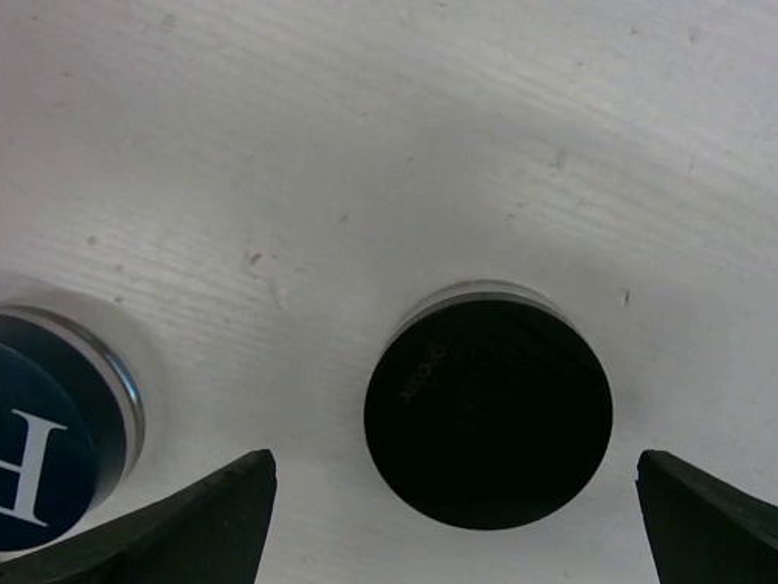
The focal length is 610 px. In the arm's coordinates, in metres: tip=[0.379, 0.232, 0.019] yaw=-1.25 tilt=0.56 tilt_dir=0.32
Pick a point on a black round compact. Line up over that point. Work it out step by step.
Black round compact: at (488, 409)
Spot straight below the gripper: (452, 461)
Offset right in the image ≈ 0.010 m
Offset up in the image ≈ 0.015 m
Image right, in the arm's axes = (cos(yaw), sin(yaw)) = (cos(-1.25), sin(-1.25)) = (0.315, -0.949)
Image up, in the arm's axes = (-sin(yaw), cos(yaw)) = (0.949, 0.315)
Move = offset right · image right + offset up · image up = 0.010 · (0.315, -0.949) + 0.015 · (0.949, 0.315) = (0.017, -0.005) m
Target = tip + move = (0.379, 0.232) + (0.017, -0.005) = (0.396, 0.227) m
Distance to move = √(0.017² + (-0.005)²) = 0.018 m
Lined up before moving (within 0.02 m)? 0.018 < 0.02, so yes
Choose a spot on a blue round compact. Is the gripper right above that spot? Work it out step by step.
Blue round compact: at (25, 448)
Spot straight below the gripper: (452, 461)
Offset right in the image ≈ -0.108 m
Offset up in the image ≈ 0.004 m
Image right, in the arm's axes = (cos(yaw), sin(yaw)) = (cos(-1.25), sin(-1.25)) = (0.315, -0.949)
Image up, in the arm's axes = (-sin(yaw), cos(yaw)) = (0.949, 0.315)
Move = offset right · image right + offset up · image up = -0.108 · (0.315, -0.949) + 0.004 · (0.949, 0.315) = (-0.030, 0.104) m
Target = tip + move = (0.379, 0.232) + (-0.030, 0.104) = (0.349, 0.336) m
Distance to move = √((-0.030)² + 0.104²) = 0.108 m
Lined up (within 0.02 m)? 0.108 ≥ 0.02, so no
